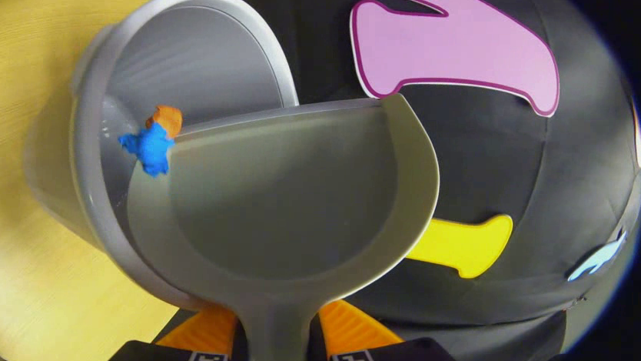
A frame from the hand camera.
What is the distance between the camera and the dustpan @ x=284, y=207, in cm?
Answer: Maybe 14.6 cm.
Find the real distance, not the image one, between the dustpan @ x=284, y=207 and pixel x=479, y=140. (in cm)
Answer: Around 27.1 cm, point to point.
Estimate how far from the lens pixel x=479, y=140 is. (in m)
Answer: 0.267 m, roughly.
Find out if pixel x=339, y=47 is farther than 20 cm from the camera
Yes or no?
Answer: Yes.
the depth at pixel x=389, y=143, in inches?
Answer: 6.3 in, roughly.
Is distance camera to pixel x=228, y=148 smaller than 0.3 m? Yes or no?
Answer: Yes.
